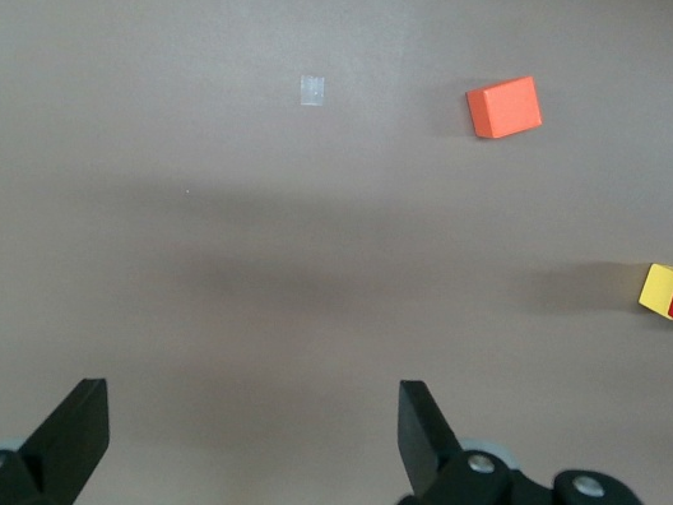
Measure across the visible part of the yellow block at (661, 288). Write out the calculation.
Actual size ≈ 5.0 cm
Endpoints: (655, 311), (667, 267)
Size in the image = √((667 - 655)² + (311 - 267)²) = 46 px
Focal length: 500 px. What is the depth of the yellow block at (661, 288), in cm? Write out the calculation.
Distance from the camera = focal length · actual size / size in the image = 500 · 5.0 / 46 = 54.3 cm
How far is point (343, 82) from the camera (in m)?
0.520
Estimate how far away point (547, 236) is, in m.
0.547
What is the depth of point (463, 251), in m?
0.551
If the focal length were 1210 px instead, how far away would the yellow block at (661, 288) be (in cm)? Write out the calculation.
Distance from the camera = focal length · actual size / size in the image = 1210 · 5.0 / 46 = 131.5 cm
